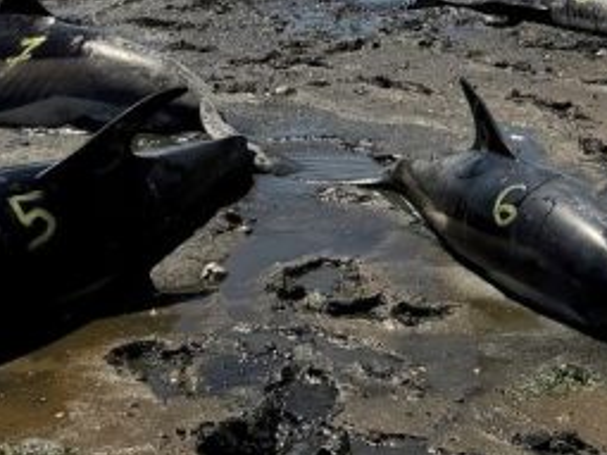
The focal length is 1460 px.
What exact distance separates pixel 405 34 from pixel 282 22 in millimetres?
1237

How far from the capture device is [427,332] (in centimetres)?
692

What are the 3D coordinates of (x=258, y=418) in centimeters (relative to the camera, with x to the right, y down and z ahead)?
(-18, 78, 598)

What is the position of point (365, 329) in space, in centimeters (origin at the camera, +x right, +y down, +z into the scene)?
(30, 49, 696)

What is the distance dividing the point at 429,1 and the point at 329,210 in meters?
5.48

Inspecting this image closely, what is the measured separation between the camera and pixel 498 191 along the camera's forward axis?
7354 millimetres

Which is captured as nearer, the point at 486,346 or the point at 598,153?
the point at 486,346

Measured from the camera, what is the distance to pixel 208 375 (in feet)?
21.4

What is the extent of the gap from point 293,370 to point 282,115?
13.8 ft

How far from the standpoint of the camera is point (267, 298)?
734cm

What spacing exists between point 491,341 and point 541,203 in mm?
759

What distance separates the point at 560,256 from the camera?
22.4 feet

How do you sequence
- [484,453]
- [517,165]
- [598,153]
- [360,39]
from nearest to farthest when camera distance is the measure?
1. [484,453]
2. [517,165]
3. [598,153]
4. [360,39]

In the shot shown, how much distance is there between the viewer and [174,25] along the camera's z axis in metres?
13.2

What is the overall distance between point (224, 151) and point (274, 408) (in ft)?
8.90

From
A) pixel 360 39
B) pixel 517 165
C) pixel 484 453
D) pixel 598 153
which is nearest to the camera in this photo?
pixel 484 453

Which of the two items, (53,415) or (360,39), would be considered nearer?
(53,415)

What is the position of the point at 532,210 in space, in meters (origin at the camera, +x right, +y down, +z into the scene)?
(1.11, -0.08, 7.08)

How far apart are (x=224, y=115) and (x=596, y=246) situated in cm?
424

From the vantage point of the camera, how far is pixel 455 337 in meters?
6.86

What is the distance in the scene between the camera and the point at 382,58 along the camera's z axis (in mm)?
12012

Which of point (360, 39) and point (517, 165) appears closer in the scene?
point (517, 165)

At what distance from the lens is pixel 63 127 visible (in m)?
10.1
